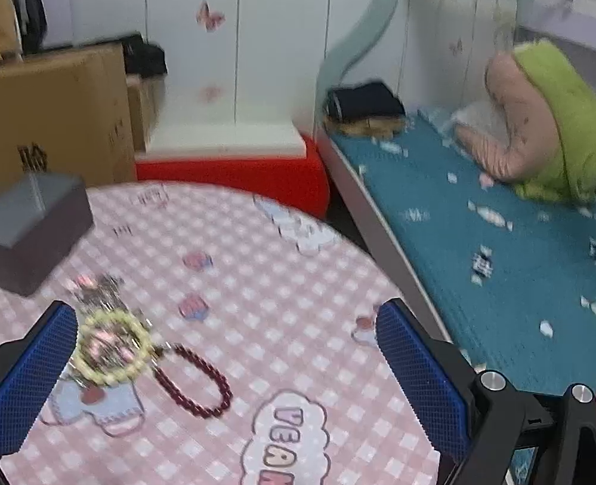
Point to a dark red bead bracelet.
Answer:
(195, 381)

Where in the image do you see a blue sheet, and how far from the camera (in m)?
(525, 265), 0.885 m

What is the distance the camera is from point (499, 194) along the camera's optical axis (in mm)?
1203

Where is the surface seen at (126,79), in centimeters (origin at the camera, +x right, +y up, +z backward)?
(-55.7, 53.8, -103.7)

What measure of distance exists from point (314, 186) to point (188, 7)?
0.929m

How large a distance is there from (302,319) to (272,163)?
1.138 m

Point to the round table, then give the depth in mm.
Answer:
[288, 289], 361 mm

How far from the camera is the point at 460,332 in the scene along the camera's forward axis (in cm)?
69.0

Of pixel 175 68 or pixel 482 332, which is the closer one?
pixel 482 332

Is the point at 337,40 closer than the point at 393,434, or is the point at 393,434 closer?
the point at 393,434

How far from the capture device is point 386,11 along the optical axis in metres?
1.408

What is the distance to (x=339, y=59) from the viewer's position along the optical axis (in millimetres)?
1516

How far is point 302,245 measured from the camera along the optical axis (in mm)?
419

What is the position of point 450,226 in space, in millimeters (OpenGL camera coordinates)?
(444, 37, -1004)

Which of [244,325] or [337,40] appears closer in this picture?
[244,325]

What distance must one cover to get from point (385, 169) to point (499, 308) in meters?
0.668

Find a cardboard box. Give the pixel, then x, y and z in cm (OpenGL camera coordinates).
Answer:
(61, 116), at (-61.5, 32.5, -78.3)

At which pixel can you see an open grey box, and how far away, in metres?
(27, 227), 0.286 metres

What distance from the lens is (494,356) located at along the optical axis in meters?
0.641

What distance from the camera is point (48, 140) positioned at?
81.5cm

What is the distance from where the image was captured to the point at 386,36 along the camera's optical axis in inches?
58.93

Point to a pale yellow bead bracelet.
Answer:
[112, 349]

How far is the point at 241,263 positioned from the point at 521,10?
2116 mm
